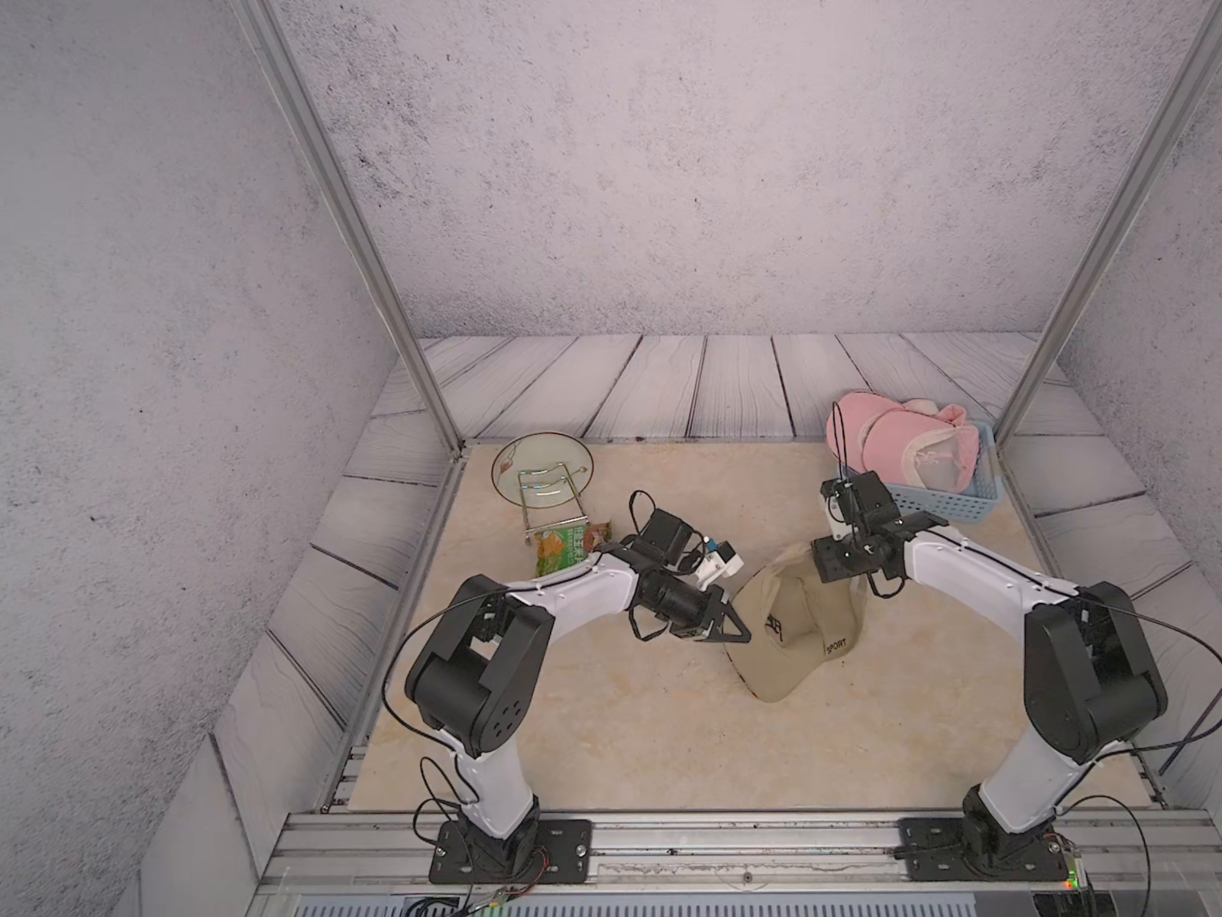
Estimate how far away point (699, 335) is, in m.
1.077
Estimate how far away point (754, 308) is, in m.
1.038
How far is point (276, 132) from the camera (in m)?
0.763
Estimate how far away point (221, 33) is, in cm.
67.4
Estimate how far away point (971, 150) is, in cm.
84.7
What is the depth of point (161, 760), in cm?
58.8
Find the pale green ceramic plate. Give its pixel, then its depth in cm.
(541, 468), 101.1 cm
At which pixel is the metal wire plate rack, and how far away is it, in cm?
(529, 527), 105.9 cm
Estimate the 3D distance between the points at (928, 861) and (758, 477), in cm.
68.4
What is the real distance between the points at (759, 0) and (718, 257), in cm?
33.8
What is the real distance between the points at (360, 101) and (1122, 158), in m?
1.091
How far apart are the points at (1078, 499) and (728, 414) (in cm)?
66.4
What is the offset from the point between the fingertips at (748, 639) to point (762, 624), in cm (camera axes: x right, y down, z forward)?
2.3, -1.4, 3.0
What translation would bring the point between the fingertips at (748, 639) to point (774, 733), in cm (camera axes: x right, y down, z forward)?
3.9, 14.4, 1.6
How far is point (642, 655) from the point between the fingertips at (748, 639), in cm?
19.3
